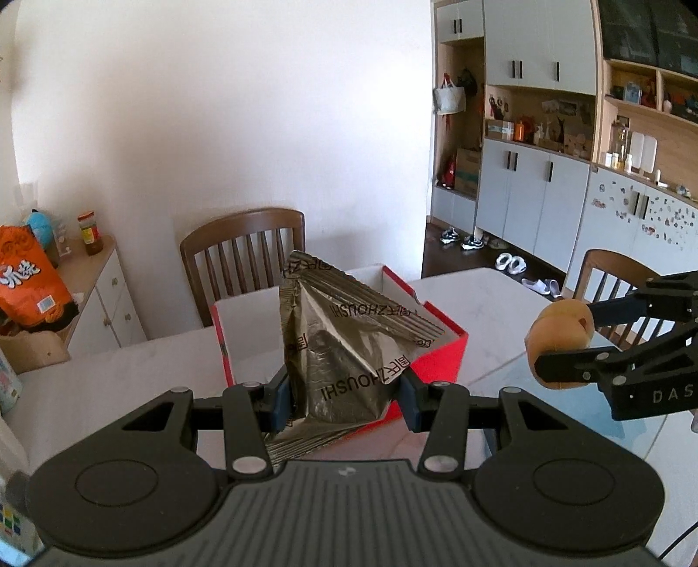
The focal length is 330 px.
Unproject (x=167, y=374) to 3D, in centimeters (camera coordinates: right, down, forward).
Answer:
(-28.0, 13.1, 45.0)

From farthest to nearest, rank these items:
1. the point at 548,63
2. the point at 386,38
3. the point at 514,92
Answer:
the point at 514,92
the point at 548,63
the point at 386,38

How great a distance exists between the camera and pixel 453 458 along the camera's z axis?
0.200 ft

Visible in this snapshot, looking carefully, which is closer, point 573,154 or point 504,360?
point 504,360

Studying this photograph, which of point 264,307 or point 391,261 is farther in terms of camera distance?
point 391,261

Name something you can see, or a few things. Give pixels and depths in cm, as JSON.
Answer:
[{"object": "crumpled silver foil packet", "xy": [345, 349], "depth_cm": 12.4}, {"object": "red box", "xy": [441, 362], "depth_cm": 36.5}]

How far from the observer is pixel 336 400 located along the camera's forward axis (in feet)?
0.401

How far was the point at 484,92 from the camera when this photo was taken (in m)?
2.102

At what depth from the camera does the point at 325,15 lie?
83.9 centimetres

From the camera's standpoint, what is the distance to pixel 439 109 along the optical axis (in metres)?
2.592

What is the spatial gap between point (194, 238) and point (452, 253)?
7.147 feet

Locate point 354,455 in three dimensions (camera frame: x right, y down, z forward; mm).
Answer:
(11, 191, 346)

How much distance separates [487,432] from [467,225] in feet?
8.843

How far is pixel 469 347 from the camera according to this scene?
1.657 ft

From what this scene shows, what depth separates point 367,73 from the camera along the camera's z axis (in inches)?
39.89

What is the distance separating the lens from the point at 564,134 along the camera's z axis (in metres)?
1.794

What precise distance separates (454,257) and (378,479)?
2703 millimetres

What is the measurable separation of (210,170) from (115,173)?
1.108ft
